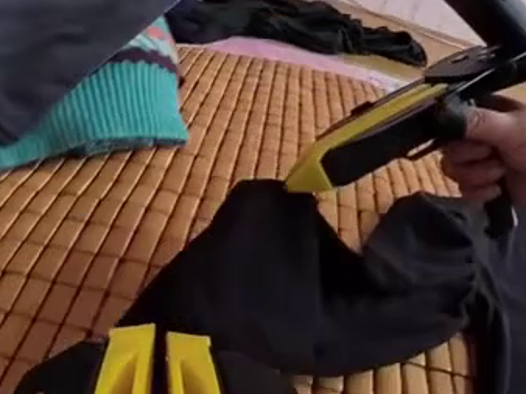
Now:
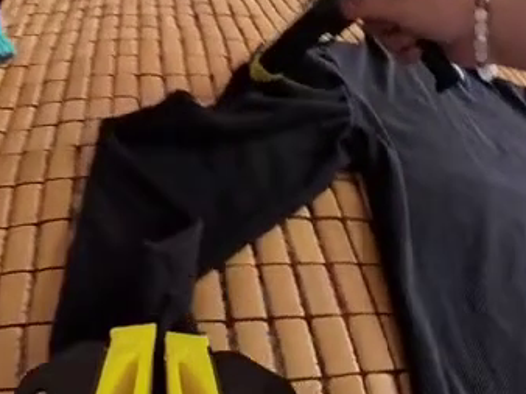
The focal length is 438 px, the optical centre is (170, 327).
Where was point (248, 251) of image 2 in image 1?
[368, 383]
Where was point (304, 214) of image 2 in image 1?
[420, 361]
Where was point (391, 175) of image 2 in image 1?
[501, 341]
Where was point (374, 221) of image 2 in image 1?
[477, 381]
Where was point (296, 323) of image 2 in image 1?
out of view
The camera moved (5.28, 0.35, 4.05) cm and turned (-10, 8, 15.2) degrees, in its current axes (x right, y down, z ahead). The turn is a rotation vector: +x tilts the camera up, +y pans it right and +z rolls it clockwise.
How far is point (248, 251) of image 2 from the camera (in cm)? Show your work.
In image 1: (368, 383)
Lens distortion: too large to triangulate
Depth by eye ≈ 29.0 cm
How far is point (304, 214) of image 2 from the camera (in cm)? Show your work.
In image 1: (420, 361)
Lens distortion: too large to triangulate
Depth by eye ≈ 30.7 cm
